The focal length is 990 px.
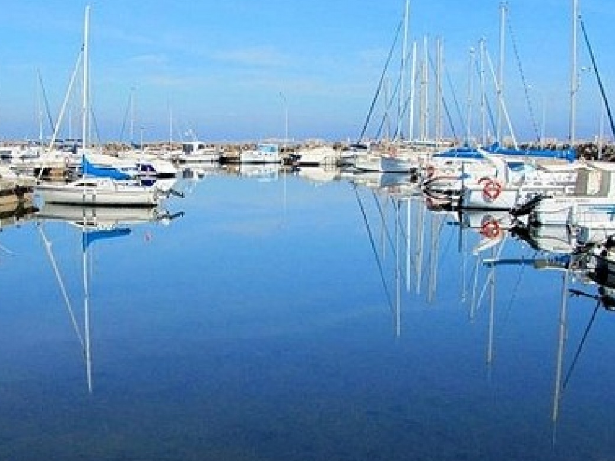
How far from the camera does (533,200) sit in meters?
38.4

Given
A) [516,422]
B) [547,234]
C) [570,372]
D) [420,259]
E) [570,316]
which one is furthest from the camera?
[547,234]

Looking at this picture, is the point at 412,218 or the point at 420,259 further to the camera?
the point at 412,218

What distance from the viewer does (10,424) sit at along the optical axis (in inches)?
447

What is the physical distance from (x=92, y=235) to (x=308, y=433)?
24.0 m

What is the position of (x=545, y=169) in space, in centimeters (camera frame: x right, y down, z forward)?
(1119, -287, 4822)

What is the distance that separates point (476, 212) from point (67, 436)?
119 ft

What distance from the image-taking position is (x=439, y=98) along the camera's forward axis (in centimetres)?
7939

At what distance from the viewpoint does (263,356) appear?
51.0ft

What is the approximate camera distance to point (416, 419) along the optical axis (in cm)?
1224

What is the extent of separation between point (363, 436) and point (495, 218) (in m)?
32.6

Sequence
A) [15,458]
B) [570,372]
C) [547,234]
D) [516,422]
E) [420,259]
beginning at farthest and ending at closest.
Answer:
1. [547,234]
2. [420,259]
3. [570,372]
4. [516,422]
5. [15,458]

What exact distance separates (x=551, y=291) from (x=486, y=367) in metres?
8.63

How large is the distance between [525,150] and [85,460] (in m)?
56.0

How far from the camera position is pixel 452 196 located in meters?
49.9

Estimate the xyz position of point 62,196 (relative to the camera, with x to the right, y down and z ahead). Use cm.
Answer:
(-1114, -158, 4417)

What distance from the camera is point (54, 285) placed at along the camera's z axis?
22.6m

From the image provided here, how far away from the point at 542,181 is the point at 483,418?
108ft

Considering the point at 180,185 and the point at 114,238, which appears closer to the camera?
the point at 114,238

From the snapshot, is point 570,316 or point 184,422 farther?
point 570,316

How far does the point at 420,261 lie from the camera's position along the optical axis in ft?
92.0

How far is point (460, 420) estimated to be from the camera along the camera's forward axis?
481 inches

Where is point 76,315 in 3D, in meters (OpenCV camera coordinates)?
(-4.47, 1.65, 18.84)
